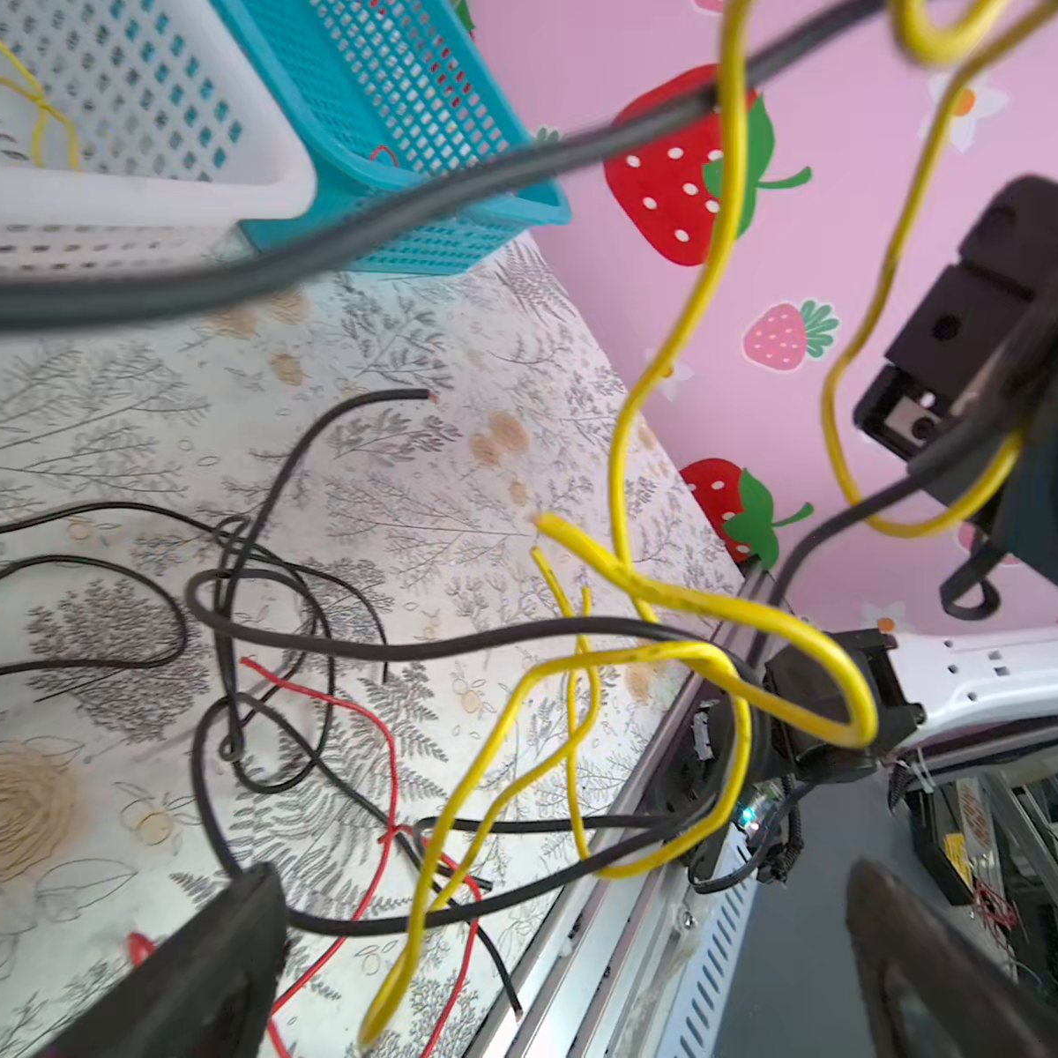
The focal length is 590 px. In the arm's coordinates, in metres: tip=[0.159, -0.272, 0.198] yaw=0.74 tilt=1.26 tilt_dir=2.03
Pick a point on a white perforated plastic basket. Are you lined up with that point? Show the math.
White perforated plastic basket: at (193, 160)
Going straight down, the gripper lands at: (193, 999)
Gap right in the picture ≈ -0.130 m
Gap up in the picture ≈ 0.292 m
Picture right, in the arm's axes = (cos(yaw), sin(yaw)) = (cos(0.74), sin(0.74)) = (0.738, 0.674)
Picture up, in the arm's axes = (-sin(yaw), cos(yaw)) = (-0.674, 0.738)
Move = gap right · picture right + gap up · picture up = -0.130 · (0.738, 0.674) + 0.292 · (-0.674, 0.738) = (-0.293, 0.128) m
Goal = tip + move = (0.159, -0.272) + (-0.293, 0.128) = (-0.134, -0.144) m
Length of the move = √((-0.293)² + 0.128²) = 0.320 m
Lined up (within 0.02 m)? 0.320 ≥ 0.02, so no
